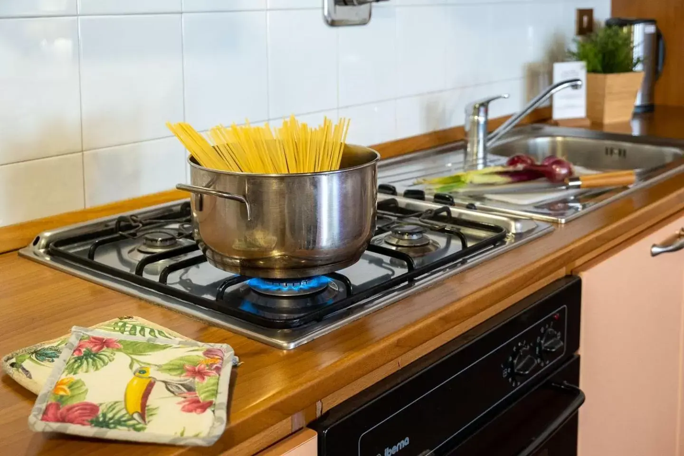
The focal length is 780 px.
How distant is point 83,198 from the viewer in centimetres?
126

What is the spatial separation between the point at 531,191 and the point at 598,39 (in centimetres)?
92

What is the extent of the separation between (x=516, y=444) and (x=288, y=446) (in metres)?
0.45

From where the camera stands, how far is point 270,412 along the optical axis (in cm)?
72

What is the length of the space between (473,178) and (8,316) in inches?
36.9

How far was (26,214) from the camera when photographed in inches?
47.1

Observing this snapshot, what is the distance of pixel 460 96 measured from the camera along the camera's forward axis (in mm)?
2031

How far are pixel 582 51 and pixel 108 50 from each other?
4.85 ft

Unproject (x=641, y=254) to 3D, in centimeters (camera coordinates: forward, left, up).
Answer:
(140, -54, -5)

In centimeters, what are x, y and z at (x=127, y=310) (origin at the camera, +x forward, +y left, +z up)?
(93, 26, -10)

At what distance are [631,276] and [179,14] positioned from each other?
35.7 inches

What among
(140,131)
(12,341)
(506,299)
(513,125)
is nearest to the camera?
(12,341)

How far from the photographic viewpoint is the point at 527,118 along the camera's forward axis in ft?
7.46

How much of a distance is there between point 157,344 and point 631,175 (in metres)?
1.08

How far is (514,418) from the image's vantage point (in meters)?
1.09

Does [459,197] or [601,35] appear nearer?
[459,197]

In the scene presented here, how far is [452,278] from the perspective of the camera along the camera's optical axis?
1036mm

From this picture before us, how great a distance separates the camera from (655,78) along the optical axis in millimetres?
2541

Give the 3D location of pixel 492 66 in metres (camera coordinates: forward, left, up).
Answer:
(2.12, -0.41, 0.44)

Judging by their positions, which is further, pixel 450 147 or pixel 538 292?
pixel 450 147

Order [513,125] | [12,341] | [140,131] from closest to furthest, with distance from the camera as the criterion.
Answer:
1. [12,341]
2. [140,131]
3. [513,125]

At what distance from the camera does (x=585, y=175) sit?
5.16ft

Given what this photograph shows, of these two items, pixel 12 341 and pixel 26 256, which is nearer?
pixel 12 341
